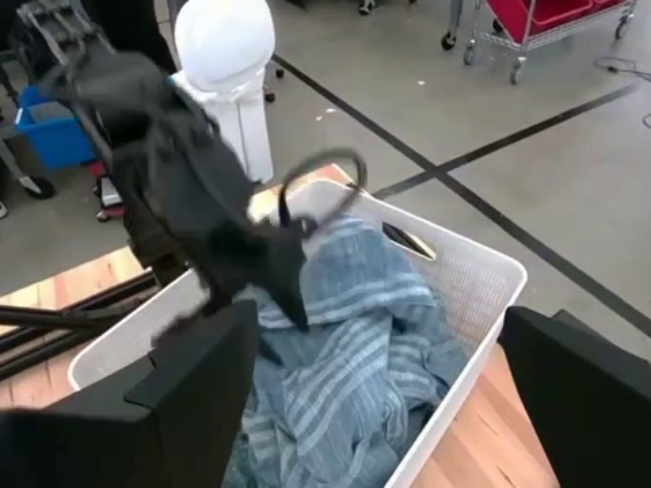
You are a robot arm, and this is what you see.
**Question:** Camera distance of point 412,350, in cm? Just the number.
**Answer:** 43.9

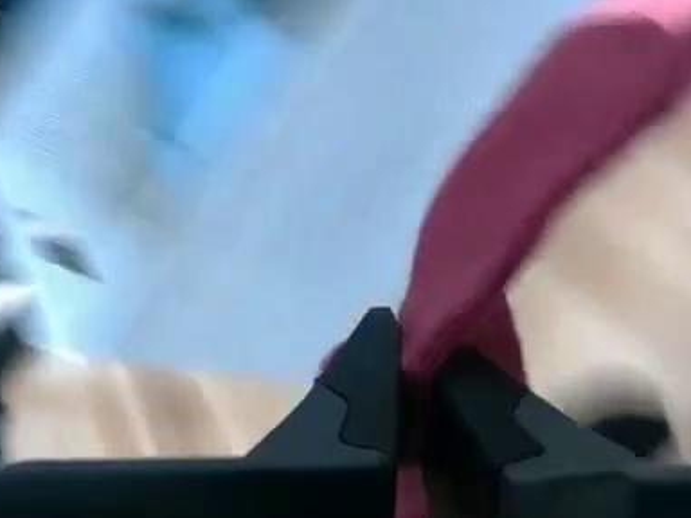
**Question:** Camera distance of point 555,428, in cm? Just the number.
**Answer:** 6.5

